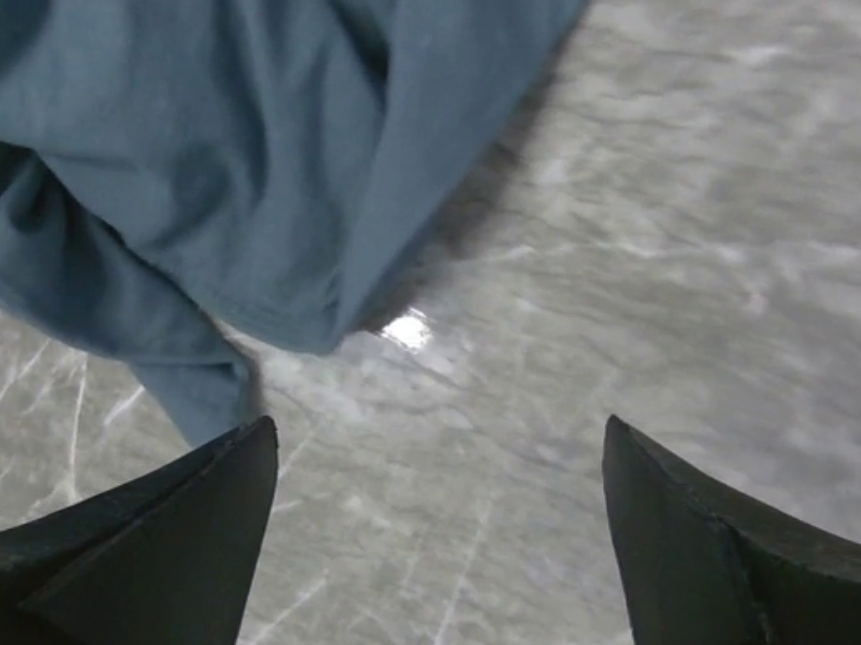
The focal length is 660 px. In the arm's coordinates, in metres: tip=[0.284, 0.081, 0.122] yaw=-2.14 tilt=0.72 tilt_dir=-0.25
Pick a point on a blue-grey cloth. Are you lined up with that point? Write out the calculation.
Blue-grey cloth: at (165, 142)
Where the gripper would land, going straight down: (527, 344)
Error right in the image ≈ -0.121 m
Error up in the image ≈ 0.076 m
Image right, in the arm's axes = (cos(yaw), sin(yaw)) = (cos(-2.14), sin(-2.14)) = (-0.539, -0.842)
Image up, in the arm's axes = (-sin(yaw), cos(yaw)) = (0.842, -0.539)
Move = error right × image right + error up × image up = -0.121 × (-0.539, -0.842) + 0.076 × (0.842, -0.539) = (0.129, 0.061) m
New position = tip + move = (0.284, 0.081) + (0.129, 0.061) = (0.413, 0.142) m
Length of the move = √(0.129² + 0.061²) = 0.143 m
Lined up (within 0.02 m)? 0.143 ≥ 0.02, so no
